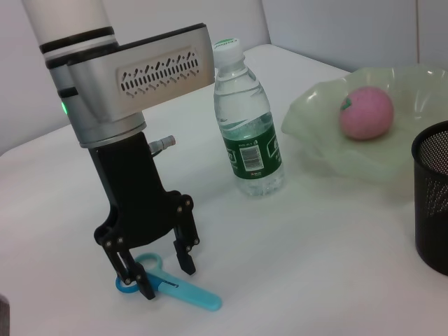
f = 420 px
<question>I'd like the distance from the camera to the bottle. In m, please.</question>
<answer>0.449 m.</answer>
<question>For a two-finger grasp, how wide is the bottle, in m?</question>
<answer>0.058 m.</answer>
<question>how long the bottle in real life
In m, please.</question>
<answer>0.179 m.</answer>
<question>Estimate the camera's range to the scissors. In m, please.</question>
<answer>0.402 m.</answer>
